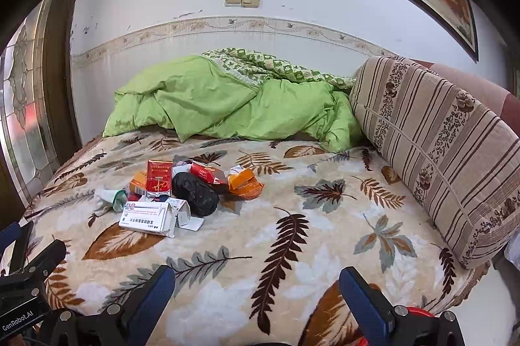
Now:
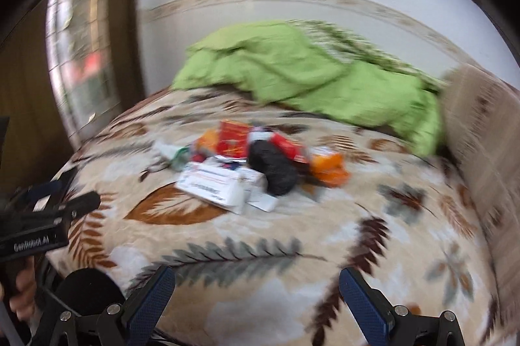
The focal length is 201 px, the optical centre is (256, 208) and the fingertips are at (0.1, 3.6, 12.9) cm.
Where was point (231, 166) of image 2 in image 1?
[160, 199]
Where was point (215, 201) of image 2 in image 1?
[152, 230]
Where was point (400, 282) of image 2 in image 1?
[328, 261]
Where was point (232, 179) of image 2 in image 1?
[163, 209]
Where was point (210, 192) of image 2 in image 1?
[146, 223]
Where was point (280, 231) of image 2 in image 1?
[210, 243]
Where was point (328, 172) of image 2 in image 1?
[243, 187]
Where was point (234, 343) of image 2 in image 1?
[195, 343]
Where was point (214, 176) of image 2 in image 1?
[147, 210]
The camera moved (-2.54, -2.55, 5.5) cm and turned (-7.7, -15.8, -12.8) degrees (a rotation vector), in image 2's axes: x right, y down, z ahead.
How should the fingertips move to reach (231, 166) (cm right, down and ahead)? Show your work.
In image 1: (160, 199)
Lens distortion: small
With the camera's turn undone = (160, 199) rotated by (7.7, 15.8, 12.8) degrees = (227, 160)
Disparity in y = 160 - 166 = -6 px, too small to triangulate
Estimated depth ≈ 31.5 cm
Right of the camera ≈ -4.0 cm
Down from the camera ≈ -6.8 cm
From the fingertips = (right, down, depth) - fingertips = (-4.0, -6.8, 31.5) - (0.1, 3.6, 12.9) = (-4.1, -10.4, 18.6) cm
Between the fingers? no
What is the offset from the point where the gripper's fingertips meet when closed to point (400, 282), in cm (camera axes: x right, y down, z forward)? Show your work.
In image 1: (328, 261)
Lens distortion: too large to triangulate
Estimated depth ≈ 21.0 cm
Right of the camera ≈ 19.9 cm
Down from the camera ≈ 10.3 cm
From the fingertips = (right, down, depth) - fingertips = (19.9, 10.3, 21.0) - (0.1, 3.6, 12.9) = (19.8, 6.7, 8.1) cm
Between the fingers? no
